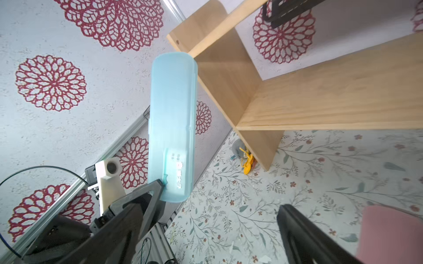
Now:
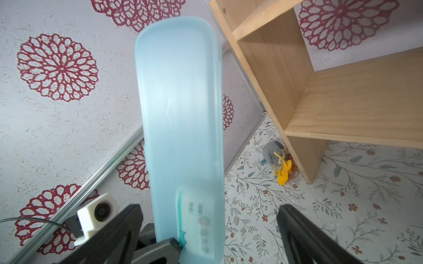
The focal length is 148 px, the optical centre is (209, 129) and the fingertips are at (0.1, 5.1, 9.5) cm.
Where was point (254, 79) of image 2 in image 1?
[206, 88]
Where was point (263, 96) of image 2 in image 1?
[215, 101]
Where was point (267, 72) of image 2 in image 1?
[216, 83]
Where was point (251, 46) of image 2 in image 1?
[201, 65]
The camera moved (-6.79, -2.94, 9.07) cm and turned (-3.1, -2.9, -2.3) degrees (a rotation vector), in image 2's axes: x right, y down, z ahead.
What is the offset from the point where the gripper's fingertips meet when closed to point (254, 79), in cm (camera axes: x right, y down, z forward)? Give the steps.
Match in image 1: (206, 88)
Lens distortion: small
With the camera's turn undone = (206, 88) rotated by (3.1, 2.9, 2.3) degrees = (215, 79)
Disparity in x = 215 − 254 = -39 px
Pixels from centre = 215 − 209 = 6 px
Depth = (focal length × move right − pixels from centre × move ahead) ÷ disparity = (148 × (-6.79) − 6 × 9.07) ÷ (-39) = (-1004.92 − 54.42) ÷ (-39) = -1059.34 ÷ (-39) = 27.2 cm
Right of the camera ≈ 8.3 cm
Down from the camera ≈ -8.6 cm
Offset = (right, down, depth) − fingertips = (8.3, -8.6, 27.2) − (0.1, 5.1, 9.5) = (8.2, -13.7, 17.7) cm
Between the fingers? no
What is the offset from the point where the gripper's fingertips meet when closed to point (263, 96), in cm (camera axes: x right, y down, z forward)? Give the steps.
Match in image 1: (215, 101)
Lens distortion: small
With the camera's turn undone = (215, 101) rotated by (3.1, 2.9, 2.3) degrees = (224, 93)
Disparity in x = 224 − 263 = -39 px
Pixels from centre = 224 − 209 = 15 px
Depth = (focal length × move right − pixels from centre × move ahead) ÷ disparity = (148 × (-6.79) − 15 × 9.07) ÷ (-39) = (-1004.92 − 136.05) ÷ (-39) = -1140.97 ÷ (-39) = 29.3 cm
Right of the camera ≈ 10.7 cm
Down from the camera ≈ -6.0 cm
Offset = (right, down, depth) − fingertips = (10.7, -6.0, 29.3) − (0.1, 5.1, 9.5) = (10.6, -11.1, 19.8) cm
Between the fingers? no
